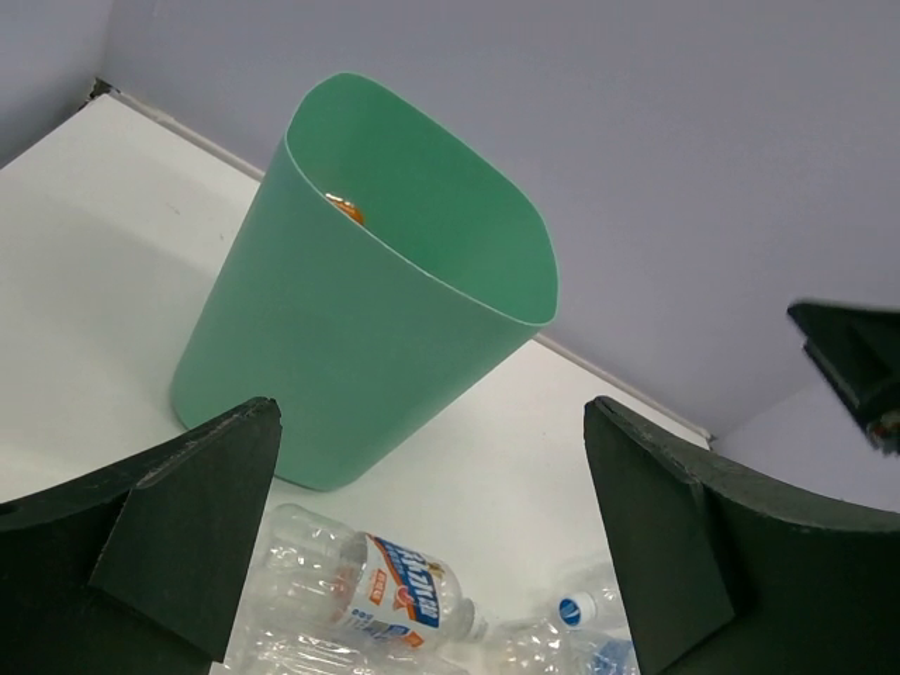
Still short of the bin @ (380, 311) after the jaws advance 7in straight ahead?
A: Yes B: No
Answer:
B
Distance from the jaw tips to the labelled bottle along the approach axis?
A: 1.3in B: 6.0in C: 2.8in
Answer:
A
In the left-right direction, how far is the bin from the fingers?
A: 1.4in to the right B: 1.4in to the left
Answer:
B
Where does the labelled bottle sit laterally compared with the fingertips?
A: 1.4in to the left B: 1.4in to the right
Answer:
A
